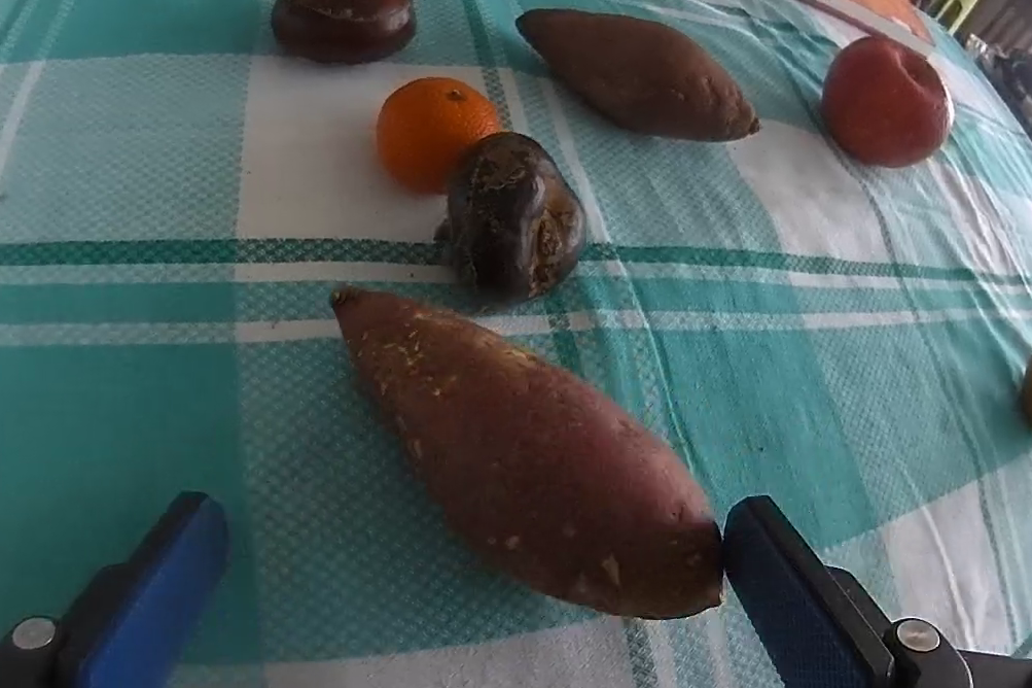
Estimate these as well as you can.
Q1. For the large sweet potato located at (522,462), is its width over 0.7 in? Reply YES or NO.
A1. YES

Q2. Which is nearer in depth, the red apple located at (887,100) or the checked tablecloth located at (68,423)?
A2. the checked tablecloth

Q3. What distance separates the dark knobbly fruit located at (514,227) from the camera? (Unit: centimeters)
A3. 14.0 cm

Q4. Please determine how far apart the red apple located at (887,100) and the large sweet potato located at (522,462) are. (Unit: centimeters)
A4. 25.0 cm

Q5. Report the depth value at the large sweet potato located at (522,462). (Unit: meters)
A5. 0.110 m

